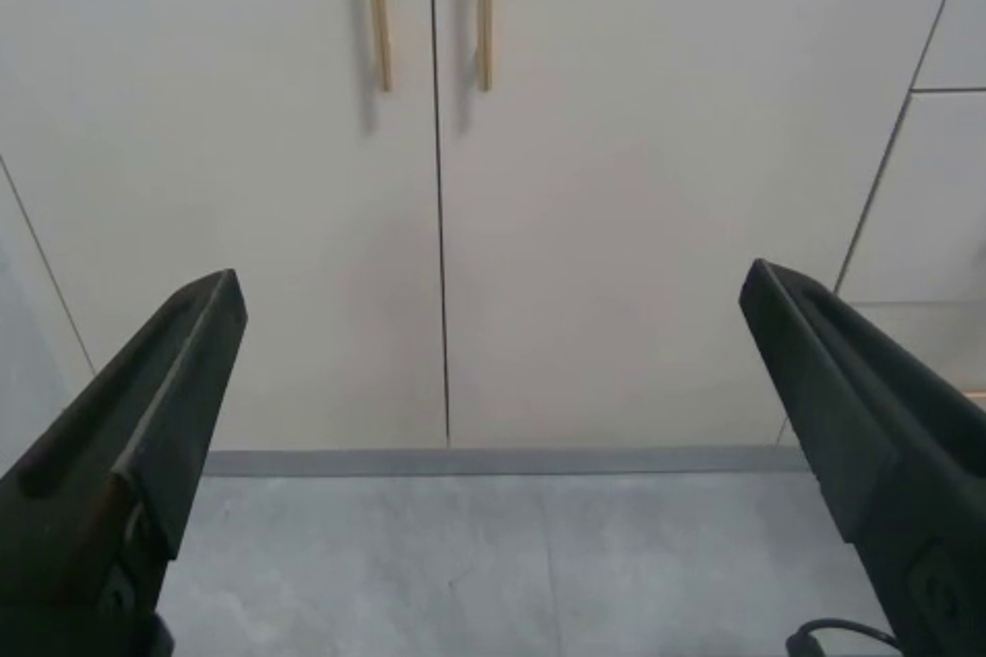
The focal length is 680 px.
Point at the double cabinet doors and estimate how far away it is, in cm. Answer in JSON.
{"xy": [617, 184], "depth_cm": 62.7}
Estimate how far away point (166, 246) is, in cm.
66.3
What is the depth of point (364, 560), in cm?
87.5
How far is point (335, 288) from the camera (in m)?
0.700
